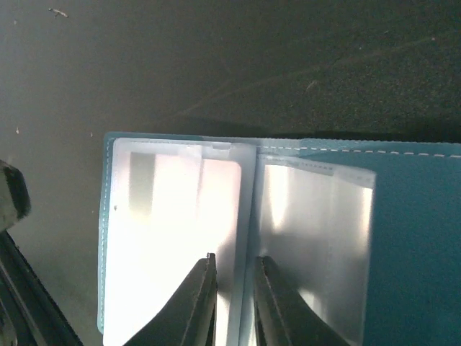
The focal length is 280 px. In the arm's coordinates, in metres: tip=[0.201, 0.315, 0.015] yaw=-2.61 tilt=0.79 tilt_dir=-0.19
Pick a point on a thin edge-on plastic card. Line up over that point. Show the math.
Thin edge-on plastic card: at (311, 223)
Spot straight below the gripper: (239, 270)
Gap right in the image ~ 0.025 m
Gap up in the image ~ 0.018 m
Image right, in the arm's axes = (cos(yaw), sin(yaw)) = (cos(-2.61), sin(-2.61)) = (-0.862, -0.507)
Image up, in the arm's axes = (-sin(yaw), cos(yaw)) = (0.507, -0.862)
Move = gap right * image right + gap up * image up = 0.025 * (-0.862, -0.507) + 0.018 * (0.507, -0.862) = (-0.012, -0.028) m
Goal = tip + move = (0.201, 0.315) + (-0.012, -0.028) = (0.189, 0.287) m
Distance to move = sqrt((-0.012)**2 + (-0.028)**2) = 0.030 m
Lined up to begin with (within 0.02 m)? 0.030 >= 0.02, so no
